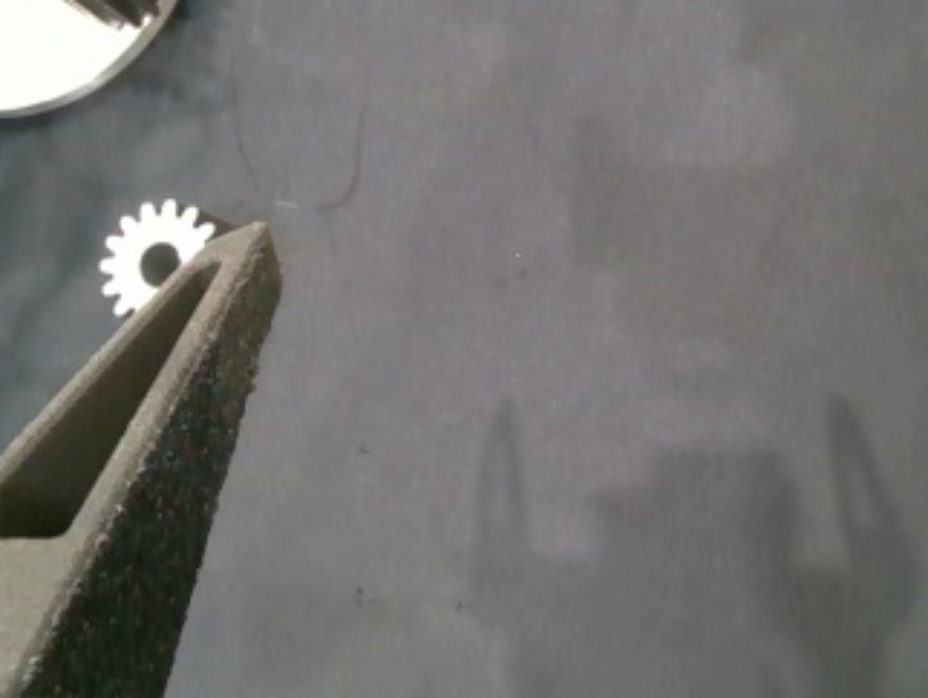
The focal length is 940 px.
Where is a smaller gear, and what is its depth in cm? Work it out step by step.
Position in the image: (165, 235)
Opposite edges: (103, 291), (189, 209)
Size in the image = √((189 − 103)² + (291 − 209)²) = 119 px
True size ≈ 3.8 cm
Depth = focal length × true size ÷ size in the image = 940 × 3.8 ÷ 119 = 30.0 cm
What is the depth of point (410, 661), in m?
0.29
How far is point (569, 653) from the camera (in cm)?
28.7
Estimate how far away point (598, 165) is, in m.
0.31
